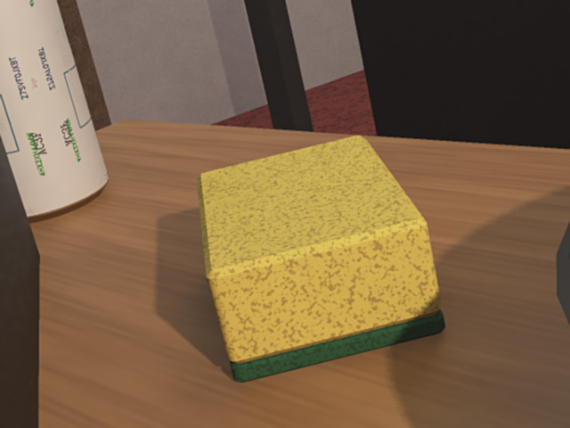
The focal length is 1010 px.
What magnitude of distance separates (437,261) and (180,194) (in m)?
0.17

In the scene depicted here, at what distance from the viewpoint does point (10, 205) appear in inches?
15.60

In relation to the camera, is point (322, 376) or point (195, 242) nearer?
point (322, 376)

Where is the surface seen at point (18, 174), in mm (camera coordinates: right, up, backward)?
(-128, 19, -487)

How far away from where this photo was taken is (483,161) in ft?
1.45

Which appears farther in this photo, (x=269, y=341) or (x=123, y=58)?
(x=123, y=58)

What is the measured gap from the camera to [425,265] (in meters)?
0.30

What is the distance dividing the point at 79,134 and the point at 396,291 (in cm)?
24.9

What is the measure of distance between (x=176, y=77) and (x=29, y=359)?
12.478 ft

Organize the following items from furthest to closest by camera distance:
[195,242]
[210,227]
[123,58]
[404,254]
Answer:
[123,58], [195,242], [210,227], [404,254]

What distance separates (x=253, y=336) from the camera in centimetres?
29.9

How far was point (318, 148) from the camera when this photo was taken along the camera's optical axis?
1.254 feet

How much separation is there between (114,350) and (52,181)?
169 millimetres

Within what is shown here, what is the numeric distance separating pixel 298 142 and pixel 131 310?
185mm

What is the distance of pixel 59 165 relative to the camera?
1.614ft

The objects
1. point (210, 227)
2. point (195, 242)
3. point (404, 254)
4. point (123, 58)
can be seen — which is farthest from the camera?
point (123, 58)

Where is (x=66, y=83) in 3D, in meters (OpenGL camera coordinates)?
(-0.106, 0.063, -0.492)

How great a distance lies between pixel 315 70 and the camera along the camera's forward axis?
4.39 meters

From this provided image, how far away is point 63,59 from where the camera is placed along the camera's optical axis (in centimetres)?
49.2

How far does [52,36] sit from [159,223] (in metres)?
0.11

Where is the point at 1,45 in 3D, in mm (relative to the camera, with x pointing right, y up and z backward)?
(-131, 78, -468)

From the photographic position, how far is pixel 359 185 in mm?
333

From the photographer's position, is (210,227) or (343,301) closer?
(343,301)
